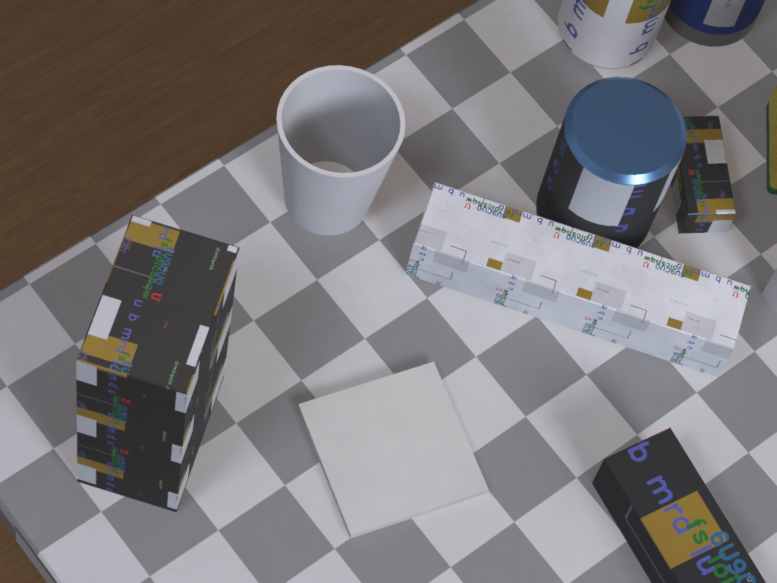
Seen from the camera, pixel <17, 519> lies at a depth of 1.4 m.
The Euclidean distance from the cup located at <336, 139> to the can located at <613, 159> measures 0.2 m.
The distance from the camera to the can located at <613, 159> is 1.4 m.
The direct distance between the box located at <578, 280> and pixel <17, 519> works out to 0.4 m.
The distance between the camera and the box located at <578, 280> comes out to 1.5 m.
Checking pixel <355, 406> against pixel <381, 51>, the one with less depth is pixel <355, 406>.
